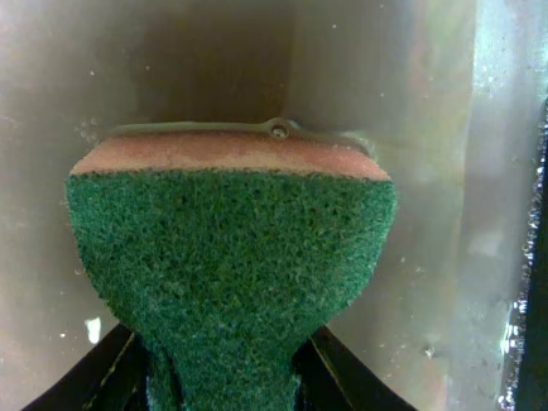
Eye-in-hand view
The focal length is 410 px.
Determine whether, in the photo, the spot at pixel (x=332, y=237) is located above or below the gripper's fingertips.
Above.

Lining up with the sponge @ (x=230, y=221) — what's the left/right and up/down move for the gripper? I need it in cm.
Right by 0.2 cm, up by 3.7 cm.

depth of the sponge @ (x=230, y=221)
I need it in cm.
Approx. 6.8 cm.

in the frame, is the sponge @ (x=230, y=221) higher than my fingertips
Yes.

